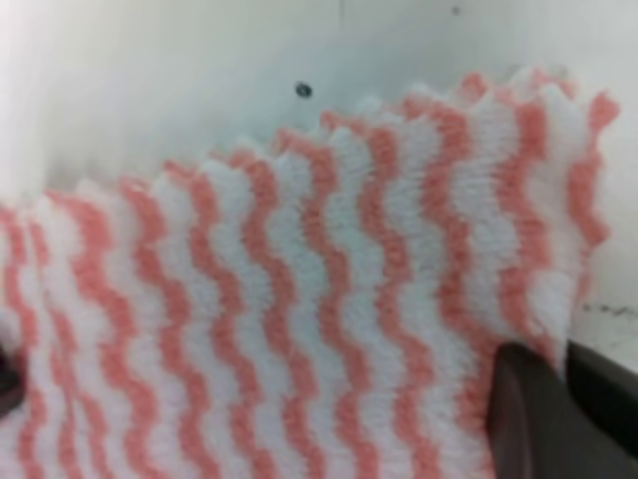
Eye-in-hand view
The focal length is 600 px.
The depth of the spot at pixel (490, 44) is 13.4 centimeters.
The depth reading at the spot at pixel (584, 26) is 12.8 centimeters.
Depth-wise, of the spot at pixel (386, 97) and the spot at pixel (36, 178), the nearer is the spot at pixel (386, 97).
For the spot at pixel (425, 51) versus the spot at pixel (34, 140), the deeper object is the spot at pixel (34, 140).
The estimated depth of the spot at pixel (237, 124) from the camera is 15.7 centimeters.
